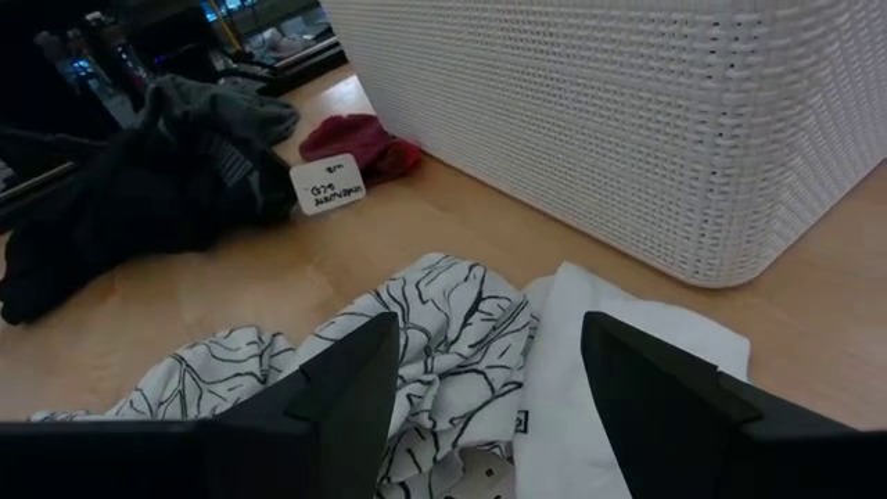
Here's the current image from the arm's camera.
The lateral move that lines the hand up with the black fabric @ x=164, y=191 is 24 cm to the left.
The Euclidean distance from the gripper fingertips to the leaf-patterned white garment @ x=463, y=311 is 6 cm.
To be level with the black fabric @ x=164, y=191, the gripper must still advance 26 cm.
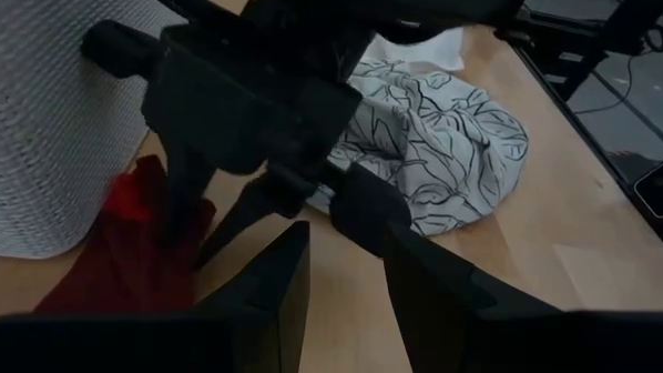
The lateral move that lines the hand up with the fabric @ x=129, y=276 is 11 cm to the left.
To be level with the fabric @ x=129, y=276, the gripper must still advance 7 cm.
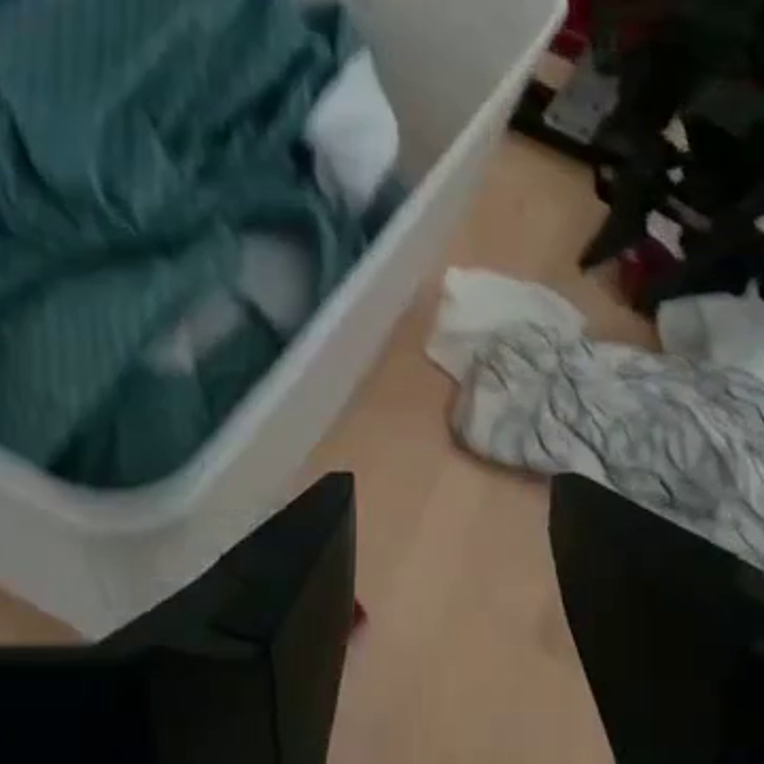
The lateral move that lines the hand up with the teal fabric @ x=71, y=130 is 15 cm to the left.
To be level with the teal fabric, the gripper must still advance 21 cm.
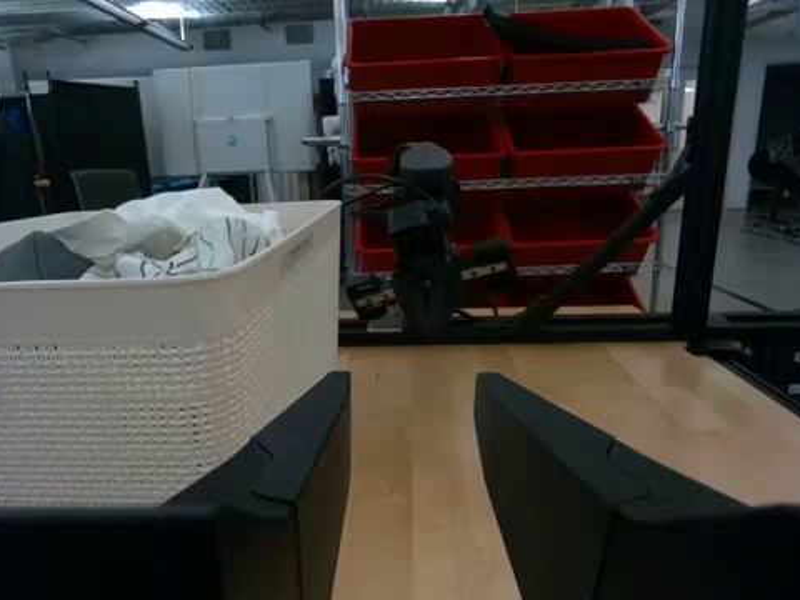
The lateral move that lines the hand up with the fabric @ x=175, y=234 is 14 cm to the left.
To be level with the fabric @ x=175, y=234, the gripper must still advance 26 cm.
